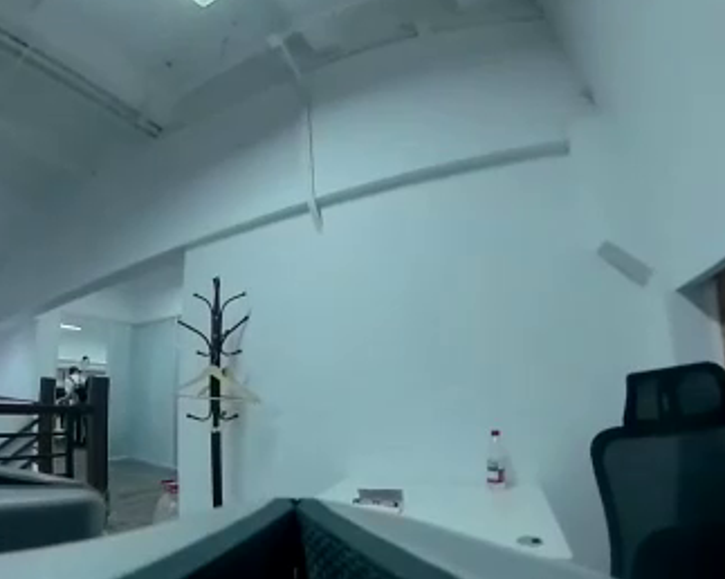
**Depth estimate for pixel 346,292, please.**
1.70 m, roughly.

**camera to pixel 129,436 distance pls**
Depth: 3.98 m.

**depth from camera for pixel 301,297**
Depth: 1.79 m.

